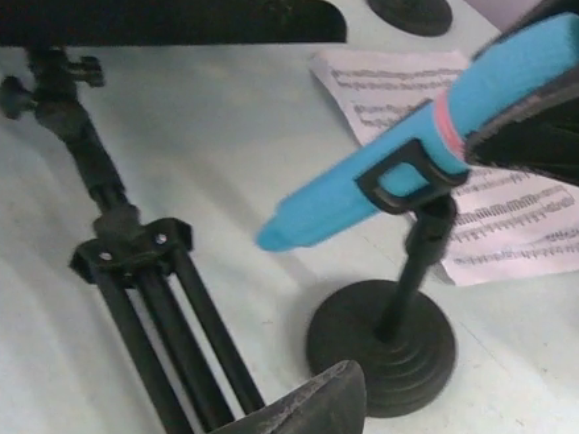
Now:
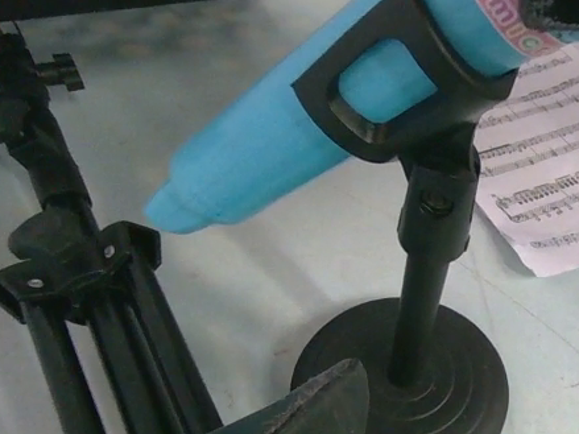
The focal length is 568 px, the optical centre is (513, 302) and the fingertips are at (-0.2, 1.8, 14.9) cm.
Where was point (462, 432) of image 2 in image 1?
[419, 379]
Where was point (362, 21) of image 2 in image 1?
[391, 155]
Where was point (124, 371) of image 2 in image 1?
[175, 325]
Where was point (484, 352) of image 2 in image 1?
[443, 327]
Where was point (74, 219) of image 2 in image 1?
[138, 213]
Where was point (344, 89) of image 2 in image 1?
[381, 182]
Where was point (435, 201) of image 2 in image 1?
[430, 232]
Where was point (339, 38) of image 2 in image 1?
[379, 162]
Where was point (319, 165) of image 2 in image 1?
[361, 216]
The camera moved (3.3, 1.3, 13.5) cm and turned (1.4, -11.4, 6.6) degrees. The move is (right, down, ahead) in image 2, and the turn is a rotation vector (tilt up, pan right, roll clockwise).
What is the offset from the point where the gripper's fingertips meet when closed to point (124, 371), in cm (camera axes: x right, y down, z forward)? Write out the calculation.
Same point in image 1: (175, 325)
Lens distortion: small
Corrected for the turn = (175, 325) rotated by (-1.4, 11.4, -6.6) degrees = (318, 365)
Disparity in x = 318 - 124 = 194 px
Pixels from centre = 318 - 513 = -195 px
Depth = (focal length * move right - pixels from centre * move ahead) / disparity = (568 * 3.3 - (-195) * 13.5) / 194 = (1874.4 - (-2632.5)) / 194 = 4506.9 / 194 = 23.2 cm
Right of the camera: about -16.1 cm
Down from the camera: about 2.8 cm
Offset = (right, down, depth) - fingertips = (-16.1, 2.8, 23.2) - (-0.2, 1.8, 14.9) = (-15.9, 1.0, 8.3) cm
Between the fingers? no
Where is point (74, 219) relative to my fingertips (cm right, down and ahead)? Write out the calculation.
Same point in image 1: (138, 213)
Lens distortion: small
Corrected for the turn = (138, 213) rotated by (-1.4, 11.4, -6.6) degrees = (278, 268)
Disparity in x = 278 - 74 = 204 px
Pixels from centre = 278 - 513 = -235 px
Depth = (focal length * move right - pixels from centre * move ahead) / disparity = (568 * 3.3 - (-235) * 13.5) / 204 = (1874.4 - (-3172.5)) / 204 = 5046.9 / 204 = 24.7 cm
Right of the camera: about -19.3 cm
Down from the camera: about -3.7 cm
Offset = (right, down, depth) - fingertips = (-19.3, -3.7, 24.7) - (-0.2, 1.8, 14.9) = (-19.1, -5.5, 9.8) cm
Between the fingers? no
